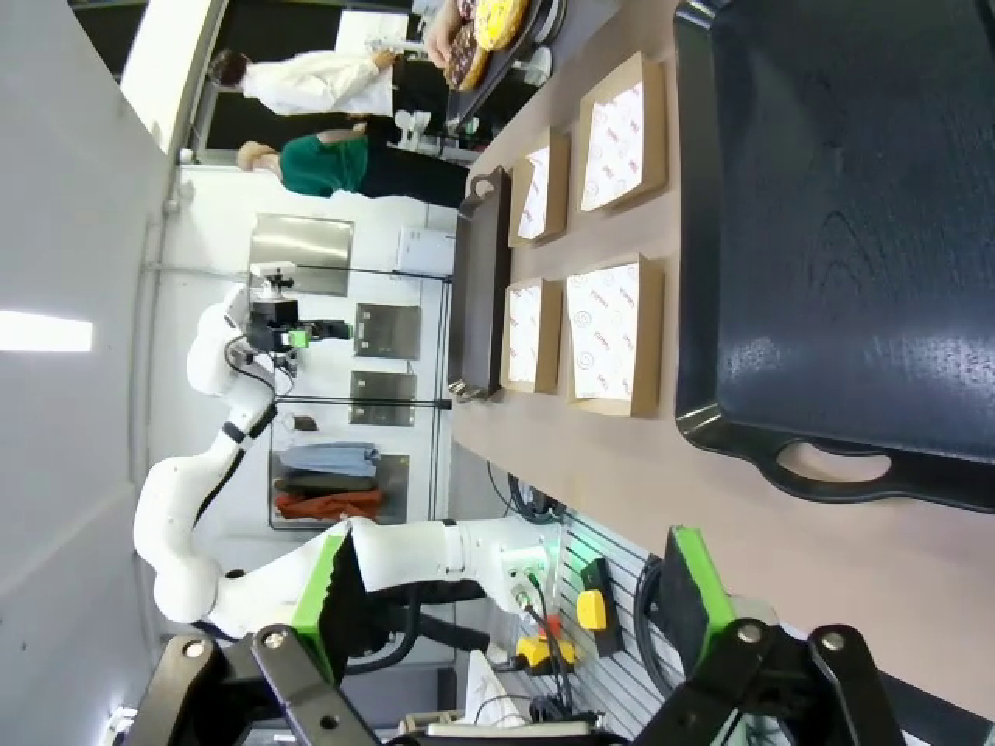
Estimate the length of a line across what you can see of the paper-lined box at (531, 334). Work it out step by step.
True span ≈ 14.6 cm
Opposite edges: (528, 392), (535, 281)
Span in pixels = √((535 - 528)² + (392 - 281)²) = 111 px
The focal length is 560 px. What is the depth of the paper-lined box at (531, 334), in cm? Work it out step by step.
Depth = focal length × true span / span in pixels = 560 × 14.6 / 111 = 73.7 cm
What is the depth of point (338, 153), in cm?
251.7
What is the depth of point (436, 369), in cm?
436.5
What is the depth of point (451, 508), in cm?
440.7
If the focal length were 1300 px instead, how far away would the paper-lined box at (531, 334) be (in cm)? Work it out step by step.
Depth = focal length × true span / span in pixels = 1300 × 14.6 / 111 = 171.0 cm
